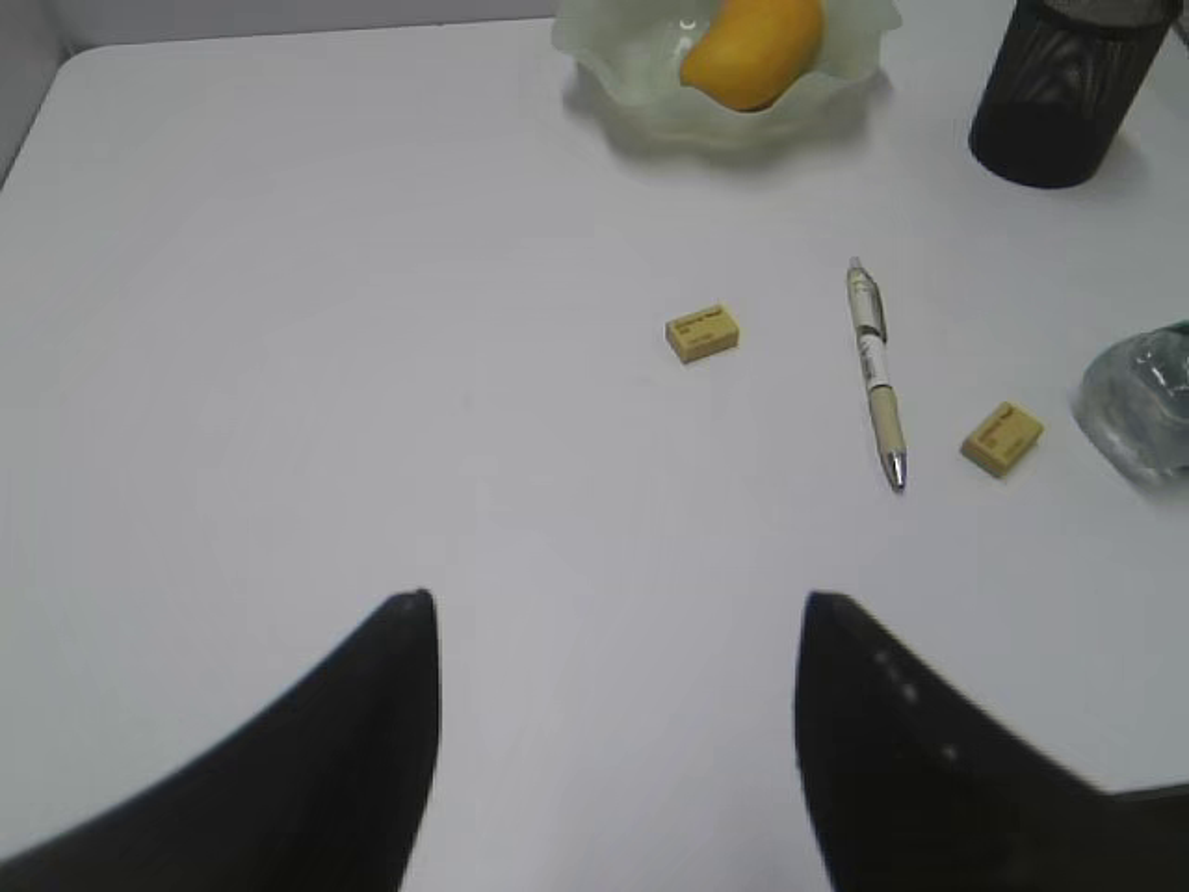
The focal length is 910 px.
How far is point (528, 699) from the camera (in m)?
0.350
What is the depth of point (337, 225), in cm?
52.8
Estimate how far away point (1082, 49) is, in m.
0.478
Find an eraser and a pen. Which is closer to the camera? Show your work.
Eraser: pixel (1009, 432), depth ≈ 41.6 cm
Pen: pixel (861, 287), depth ≈ 47.9 cm
Compare the depths: 41.6 < 47.9
Closer to the camera: eraser
